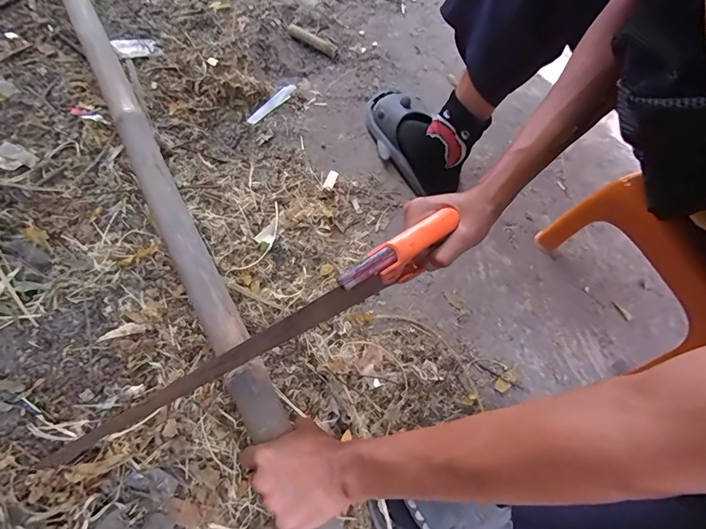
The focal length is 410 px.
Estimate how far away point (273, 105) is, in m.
0.902
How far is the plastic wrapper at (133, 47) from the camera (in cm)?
90.5
